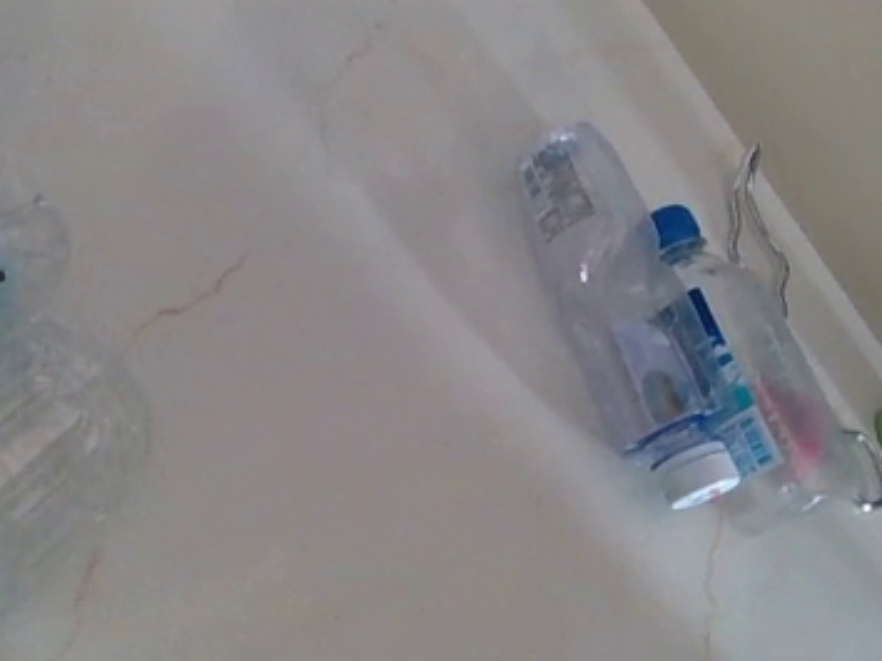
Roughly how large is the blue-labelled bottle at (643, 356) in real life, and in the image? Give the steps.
Real size ≈ 18.5 cm
Opposite edges: (551, 133), (703, 501)
Apparent size = √((703 − 551)² + (501 − 133)²) = 398 px
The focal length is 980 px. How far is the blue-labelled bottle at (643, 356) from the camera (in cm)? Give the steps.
Distance = focal length × real size / apparent size = 980 × 18.5 / 398 = 45.6 cm
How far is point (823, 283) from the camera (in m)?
0.620
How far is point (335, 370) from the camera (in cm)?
37.8
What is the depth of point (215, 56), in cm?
42.9
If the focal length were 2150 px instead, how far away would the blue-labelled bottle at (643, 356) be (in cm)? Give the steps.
Distance = focal length × real size / apparent size = 2150 × 18.5 / 398 = 99.9 cm
